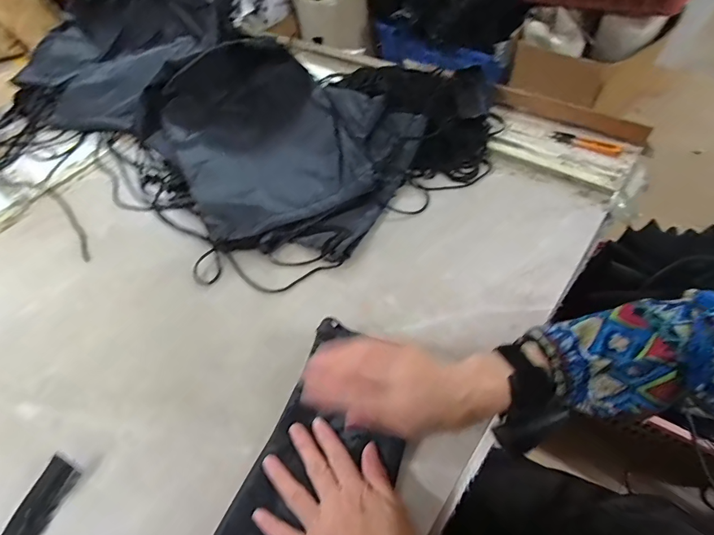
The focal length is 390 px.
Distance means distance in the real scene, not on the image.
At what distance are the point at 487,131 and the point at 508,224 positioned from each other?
0.185 metres

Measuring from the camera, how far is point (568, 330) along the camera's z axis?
0.349 meters

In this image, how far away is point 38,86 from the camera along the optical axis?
0.811m

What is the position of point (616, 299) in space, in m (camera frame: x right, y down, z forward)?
(0.495, 0.061, 0.747)

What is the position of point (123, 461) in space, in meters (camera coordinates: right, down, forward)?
(-0.243, 0.203, 0.408)

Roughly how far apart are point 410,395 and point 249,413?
191 mm

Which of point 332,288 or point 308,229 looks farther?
point 308,229

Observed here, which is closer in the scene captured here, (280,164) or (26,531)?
(26,531)

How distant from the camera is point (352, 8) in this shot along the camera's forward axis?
154.3cm

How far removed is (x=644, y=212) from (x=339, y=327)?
5.652 ft

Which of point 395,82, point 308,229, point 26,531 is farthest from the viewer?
point 395,82

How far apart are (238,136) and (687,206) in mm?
1706

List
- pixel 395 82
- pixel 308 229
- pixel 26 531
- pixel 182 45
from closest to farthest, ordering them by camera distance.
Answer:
1. pixel 26 531
2. pixel 308 229
3. pixel 395 82
4. pixel 182 45

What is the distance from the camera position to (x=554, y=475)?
532 mm

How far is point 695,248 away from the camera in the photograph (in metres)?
0.706

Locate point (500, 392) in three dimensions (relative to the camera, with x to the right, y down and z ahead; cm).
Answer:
(12.5, 10.9, 34.2)

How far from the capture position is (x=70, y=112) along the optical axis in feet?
2.593

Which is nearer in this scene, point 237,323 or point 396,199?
point 237,323

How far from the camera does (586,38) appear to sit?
1262mm

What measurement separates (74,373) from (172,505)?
0.693ft

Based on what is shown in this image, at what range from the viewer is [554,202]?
1.812 feet

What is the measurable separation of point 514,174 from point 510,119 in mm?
114

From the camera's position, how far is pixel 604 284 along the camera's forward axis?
0.752 m
